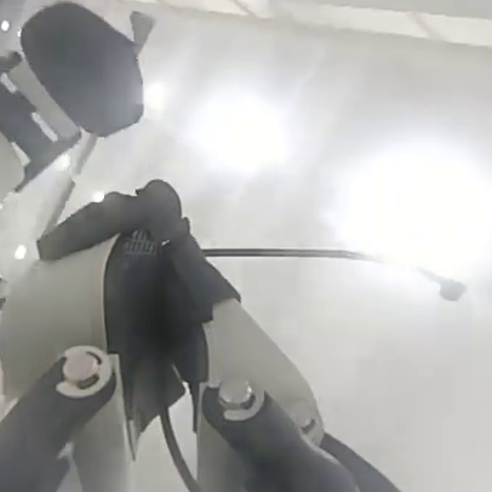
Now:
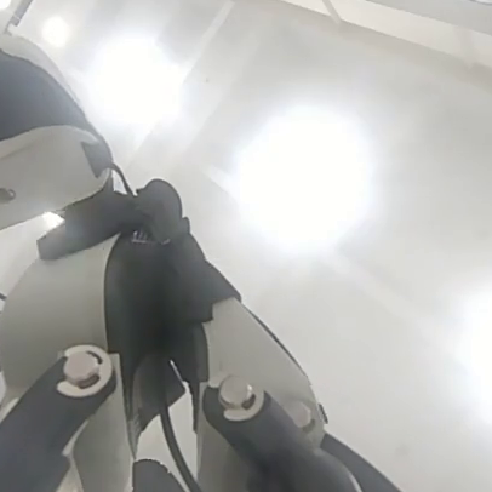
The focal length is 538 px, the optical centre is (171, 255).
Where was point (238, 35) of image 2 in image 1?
[332, 72]
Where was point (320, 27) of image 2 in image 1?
[420, 51]
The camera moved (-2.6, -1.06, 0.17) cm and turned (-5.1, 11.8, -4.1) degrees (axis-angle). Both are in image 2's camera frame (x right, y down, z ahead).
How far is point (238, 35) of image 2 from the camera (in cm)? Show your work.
Same point in image 1: (332, 72)
Lens distortion: small
With the camera's turn undone = (332, 72) rotated by (5.1, -11.8, 4.1) degrees = (234, 34)
Shift in x = 234 − 238 = -4 px, too small to triangulate
Depth ≈ 363.6 cm
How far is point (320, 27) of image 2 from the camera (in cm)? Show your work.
Same point in image 1: (420, 51)
Lens distortion: small
With the camera's turn undone = (420, 51) rotated by (5.1, -11.8, 4.1) degrees = (317, 26)
Shift in x = 317 − 320 = -3 px, too small to triangulate
Depth ≈ 320.0 cm
